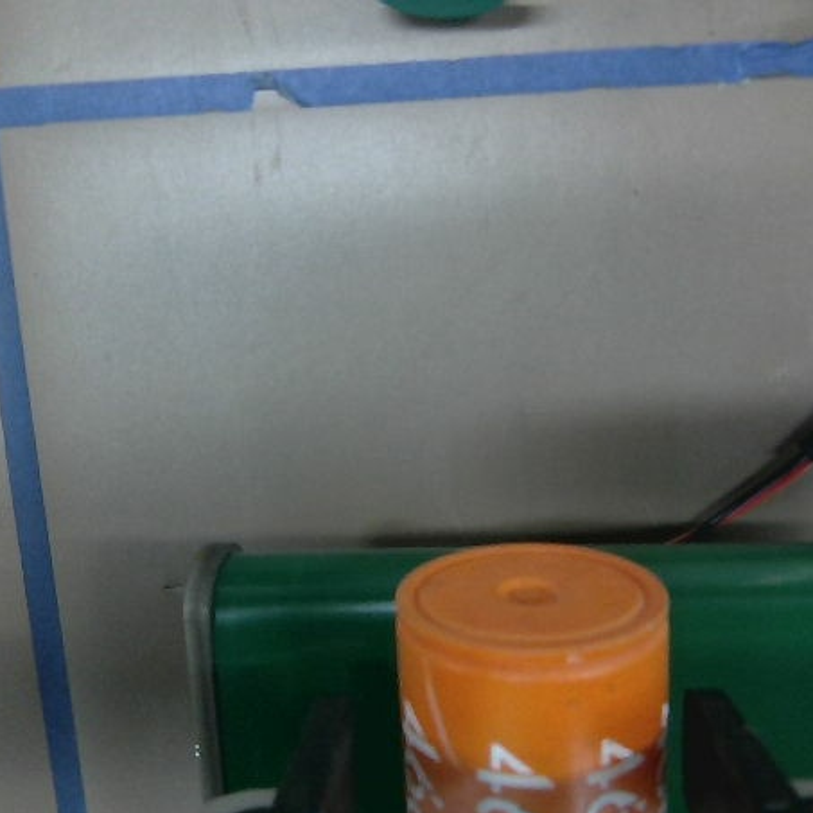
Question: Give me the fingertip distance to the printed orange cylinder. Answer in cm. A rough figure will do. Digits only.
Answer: 4

